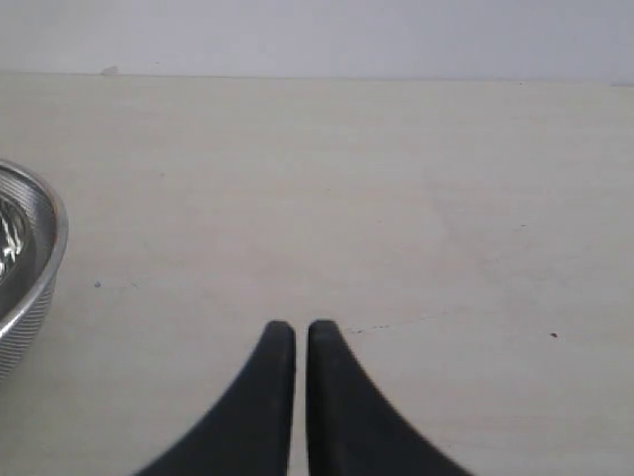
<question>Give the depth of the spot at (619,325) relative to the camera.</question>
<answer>About 35 cm.</answer>
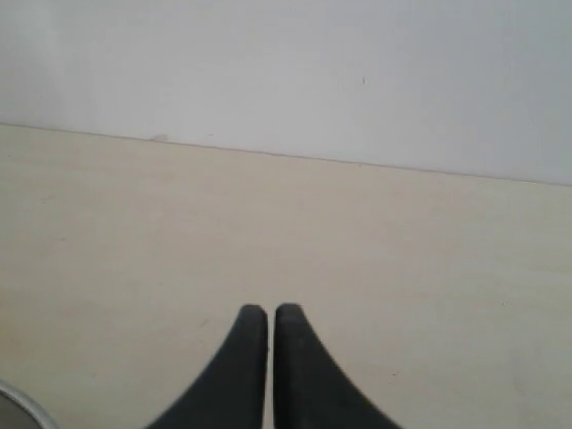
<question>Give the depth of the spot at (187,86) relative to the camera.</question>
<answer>About 51 cm.</answer>
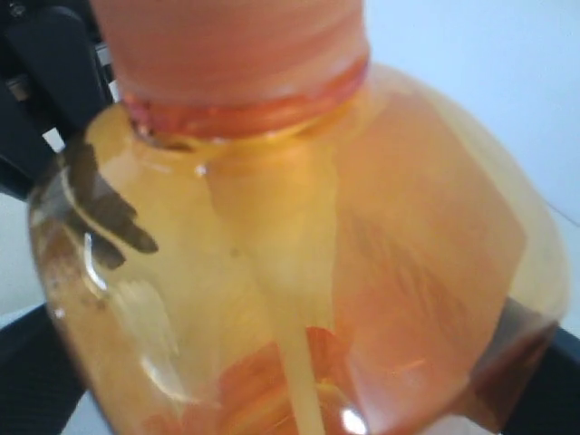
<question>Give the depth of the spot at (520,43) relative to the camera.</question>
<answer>About 32 cm.</answer>
